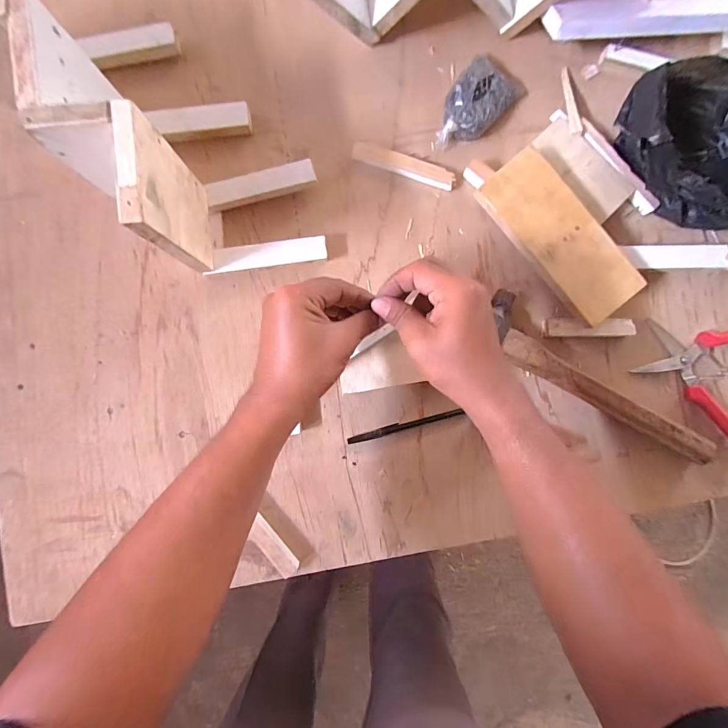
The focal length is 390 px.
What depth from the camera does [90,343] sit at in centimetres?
44.1

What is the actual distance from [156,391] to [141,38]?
387mm

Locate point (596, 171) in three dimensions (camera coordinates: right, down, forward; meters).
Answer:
(0.273, -0.226, 0.462)

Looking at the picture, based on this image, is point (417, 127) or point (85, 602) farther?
point (417, 127)

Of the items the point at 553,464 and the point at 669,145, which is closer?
the point at 553,464

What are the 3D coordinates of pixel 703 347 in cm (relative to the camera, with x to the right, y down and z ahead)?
(40.4, -2.0, 46.9)

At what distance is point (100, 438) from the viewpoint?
43.8cm

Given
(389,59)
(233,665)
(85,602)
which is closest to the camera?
(85,602)

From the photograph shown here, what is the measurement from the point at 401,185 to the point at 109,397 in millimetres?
414

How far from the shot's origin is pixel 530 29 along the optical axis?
470 millimetres

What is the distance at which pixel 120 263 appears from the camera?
1.465ft

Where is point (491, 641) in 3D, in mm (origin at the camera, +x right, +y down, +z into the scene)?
(369, 807, 1145)

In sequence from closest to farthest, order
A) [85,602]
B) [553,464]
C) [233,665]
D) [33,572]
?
[85,602] → [553,464] → [33,572] → [233,665]

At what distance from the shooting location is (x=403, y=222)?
46.9cm

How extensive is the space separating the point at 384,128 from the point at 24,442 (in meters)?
0.544

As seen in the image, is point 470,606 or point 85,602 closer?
point 85,602

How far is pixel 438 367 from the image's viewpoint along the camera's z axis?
0.309 metres

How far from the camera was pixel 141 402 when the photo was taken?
0.443m

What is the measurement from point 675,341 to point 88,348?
2.244 feet

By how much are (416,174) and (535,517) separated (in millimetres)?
386

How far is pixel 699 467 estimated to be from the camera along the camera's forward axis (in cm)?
46.2

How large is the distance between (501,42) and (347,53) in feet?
0.613

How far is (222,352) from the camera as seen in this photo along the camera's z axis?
45.2 cm
